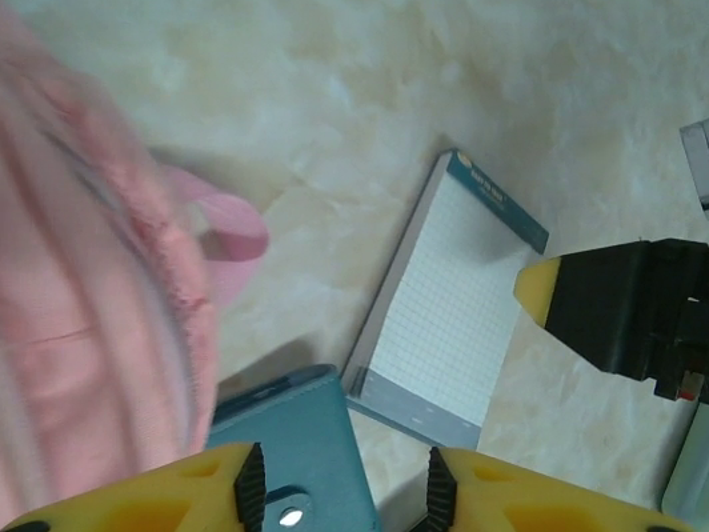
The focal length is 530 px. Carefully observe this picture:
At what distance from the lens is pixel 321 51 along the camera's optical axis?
260 mm

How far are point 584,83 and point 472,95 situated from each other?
115mm

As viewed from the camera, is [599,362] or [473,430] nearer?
[599,362]

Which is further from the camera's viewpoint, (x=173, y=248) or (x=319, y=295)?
(x=319, y=295)

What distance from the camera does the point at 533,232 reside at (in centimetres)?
32.7

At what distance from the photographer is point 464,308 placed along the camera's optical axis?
0.996 ft

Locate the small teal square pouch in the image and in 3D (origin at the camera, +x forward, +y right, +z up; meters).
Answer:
[307, 488], at (0.237, -0.022, -0.102)

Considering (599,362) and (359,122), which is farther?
(359,122)

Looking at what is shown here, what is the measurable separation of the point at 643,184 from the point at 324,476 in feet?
1.122

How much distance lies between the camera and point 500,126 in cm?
33.0

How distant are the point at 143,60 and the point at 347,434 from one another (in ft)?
0.609

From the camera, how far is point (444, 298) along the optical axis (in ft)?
0.964

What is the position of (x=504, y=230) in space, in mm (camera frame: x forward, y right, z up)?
(316, 89, 21)

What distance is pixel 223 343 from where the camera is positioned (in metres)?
0.231

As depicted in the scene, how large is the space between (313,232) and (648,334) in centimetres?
15.7

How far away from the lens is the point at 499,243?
0.317 m

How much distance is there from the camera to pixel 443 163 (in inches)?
11.45

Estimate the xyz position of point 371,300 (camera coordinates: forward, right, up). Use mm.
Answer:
(274, 9, -18)
